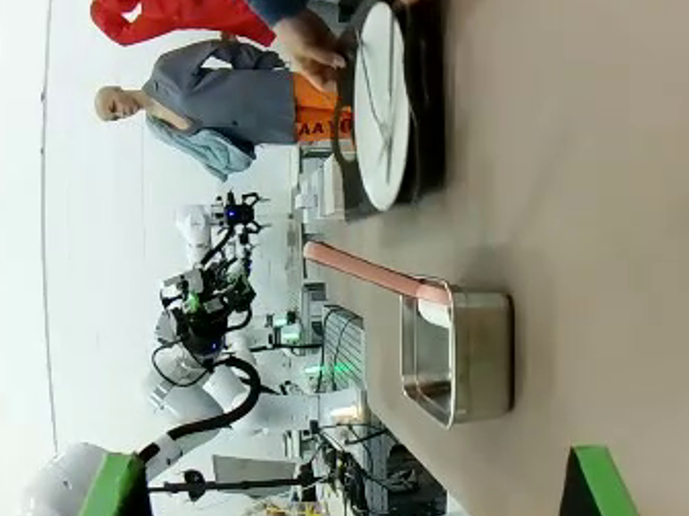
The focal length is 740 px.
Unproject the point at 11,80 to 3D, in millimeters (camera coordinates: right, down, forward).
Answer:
(-2036, -1085, 4143)

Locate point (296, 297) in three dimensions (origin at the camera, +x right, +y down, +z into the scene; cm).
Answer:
(-30.9, 25.5, 474.7)

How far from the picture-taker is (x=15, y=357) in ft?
13.630

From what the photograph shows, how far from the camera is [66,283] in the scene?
4231 mm

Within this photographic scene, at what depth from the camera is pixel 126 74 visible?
14.079 ft

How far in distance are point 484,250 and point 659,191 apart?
0.289 meters

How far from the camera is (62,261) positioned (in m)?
4.222

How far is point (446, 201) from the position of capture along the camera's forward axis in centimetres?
78.2

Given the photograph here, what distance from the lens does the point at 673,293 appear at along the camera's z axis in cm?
37.6

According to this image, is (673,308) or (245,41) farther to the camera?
(245,41)

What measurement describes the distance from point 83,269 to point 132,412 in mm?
915

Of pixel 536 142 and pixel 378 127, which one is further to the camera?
pixel 378 127

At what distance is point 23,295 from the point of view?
4.169 m

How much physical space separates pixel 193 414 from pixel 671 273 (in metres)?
1.004

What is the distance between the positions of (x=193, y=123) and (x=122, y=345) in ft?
5.202

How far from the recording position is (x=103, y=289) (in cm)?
427.9

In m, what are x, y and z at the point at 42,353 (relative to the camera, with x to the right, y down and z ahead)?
(-1.820, 0.564, 4.191)

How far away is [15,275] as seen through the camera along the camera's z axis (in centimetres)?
415.9

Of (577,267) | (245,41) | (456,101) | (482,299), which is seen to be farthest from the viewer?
(245,41)

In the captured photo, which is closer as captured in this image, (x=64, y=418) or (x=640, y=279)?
(x=640, y=279)

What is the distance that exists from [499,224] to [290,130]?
9.862 feet

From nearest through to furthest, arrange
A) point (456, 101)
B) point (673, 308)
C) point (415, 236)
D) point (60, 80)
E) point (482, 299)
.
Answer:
point (673, 308) < point (482, 299) < point (456, 101) < point (415, 236) < point (60, 80)

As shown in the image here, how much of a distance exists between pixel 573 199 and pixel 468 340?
0.150 m
